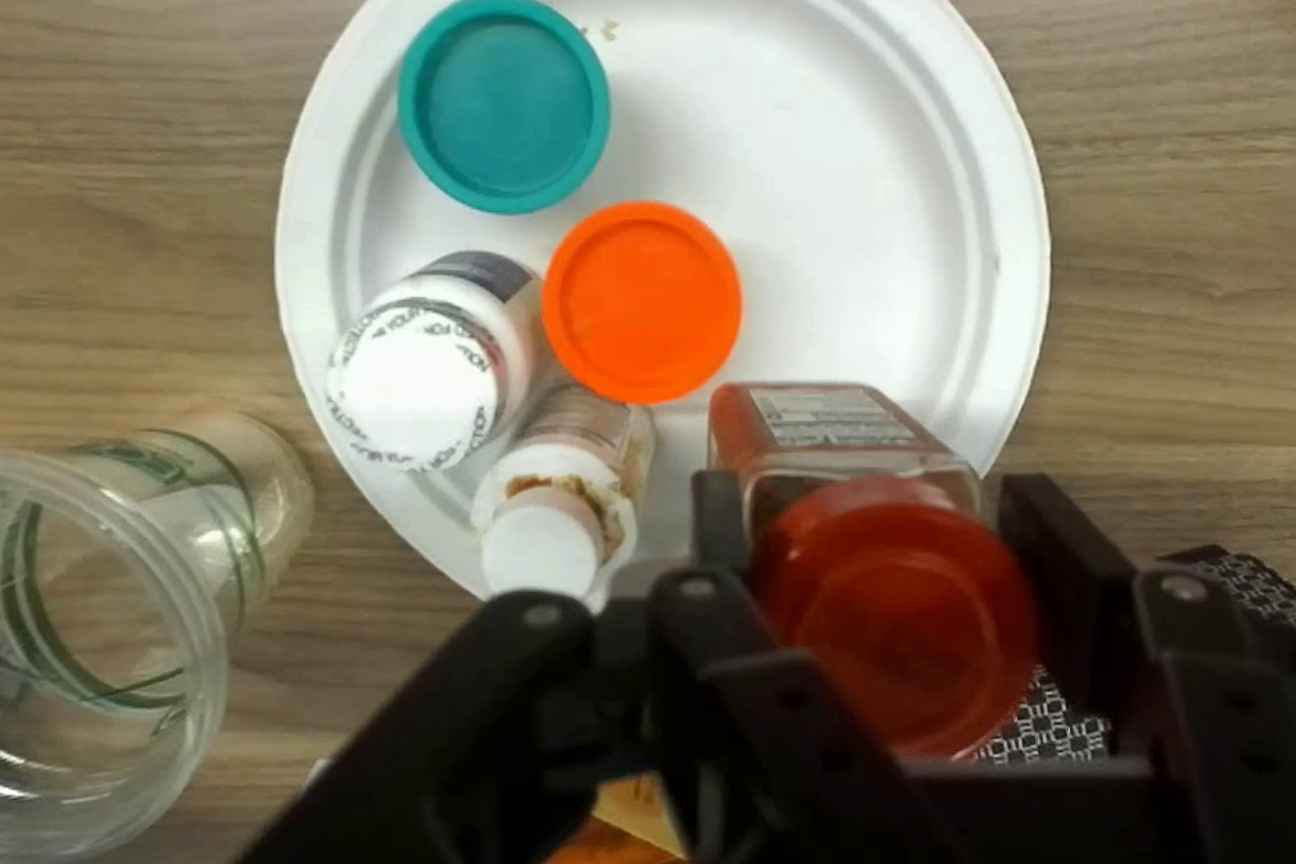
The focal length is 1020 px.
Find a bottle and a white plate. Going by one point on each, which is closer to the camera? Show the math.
Bottle: at (557, 498), depth ≈ 23.6 cm
White plate: at (812, 105), depth ≈ 29.4 cm
Depths: 23.6 < 29.4
Answer: bottle
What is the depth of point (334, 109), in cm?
27.8
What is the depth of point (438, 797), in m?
0.089
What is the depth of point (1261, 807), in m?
0.082
